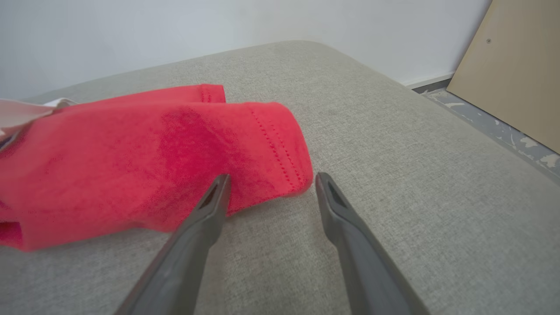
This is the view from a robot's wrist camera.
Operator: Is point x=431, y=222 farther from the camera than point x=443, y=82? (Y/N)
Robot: N
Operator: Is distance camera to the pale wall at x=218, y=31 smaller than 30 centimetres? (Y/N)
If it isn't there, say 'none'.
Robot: N
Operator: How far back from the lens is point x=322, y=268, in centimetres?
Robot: Approximately 10.1 centimetres.
